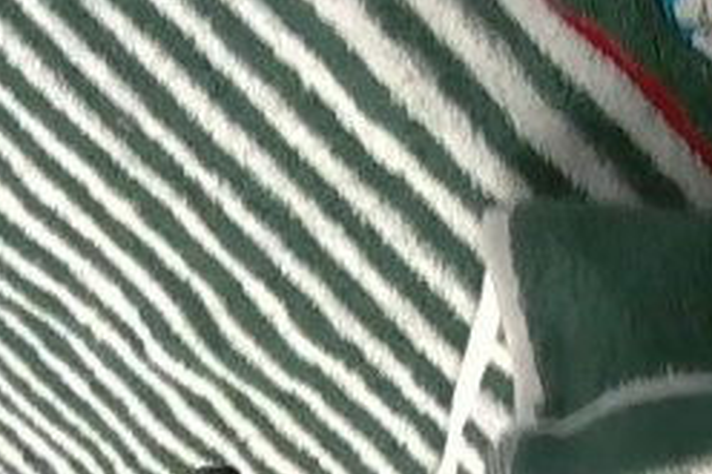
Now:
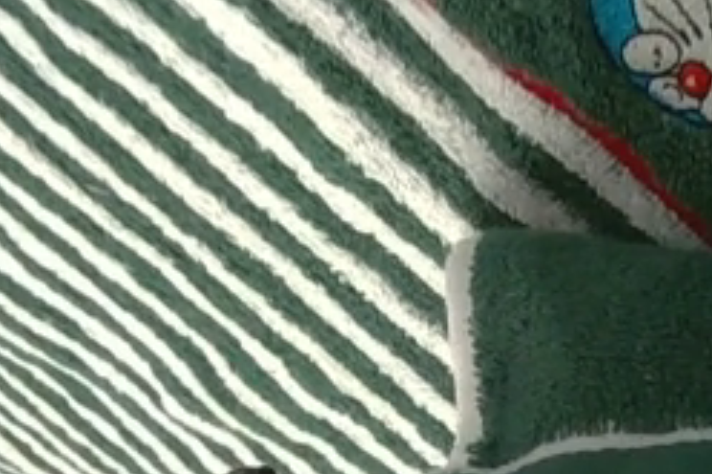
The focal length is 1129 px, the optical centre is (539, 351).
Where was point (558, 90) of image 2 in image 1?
[609, 36]
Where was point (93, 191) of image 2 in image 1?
[117, 125]
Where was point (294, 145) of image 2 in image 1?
[339, 83]
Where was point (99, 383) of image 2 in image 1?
[78, 330]
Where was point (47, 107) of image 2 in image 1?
[86, 39]
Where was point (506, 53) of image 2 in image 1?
out of view
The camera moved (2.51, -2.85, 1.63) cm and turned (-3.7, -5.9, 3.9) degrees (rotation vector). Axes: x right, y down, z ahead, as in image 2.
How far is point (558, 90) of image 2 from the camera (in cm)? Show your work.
Match in image 1: (609, 36)
Lens distortion: small
Corrected for the turn = (609, 36) rotated by (3.7, 5.9, -3.9) degrees = (705, -56)
Disparity in x = 705 - 558 = 147 px
Pixels from centre = 705 - 539 = 166 px
Depth = (focal length × move right - pixels from centre × move ahead) / disparity = (1129 × 2.51 - 166 × 1.63) / 147 = (2833.79 - 270.58) / 147 = 2563.21 / 147 = 17.4 cm
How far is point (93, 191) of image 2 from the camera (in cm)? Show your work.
Match in image 1: (117, 125)
Lens distortion: small
Corrected for the turn = (117, 125) rotated by (3.7, 5.9, -3.9) degrees = (224, 82)
Disparity in x = 224 - 93 = 131 px
Pixels from centre = 224 - 539 = -315 px
Depth = (focal length × move right - pixels from centre × move ahead) / disparity = (1129 × 2.51 - (-315) × 1.63) / 131 = (2833.79 - (-513.45)) / 131 = 3347.24 / 131 = 25.6 cm
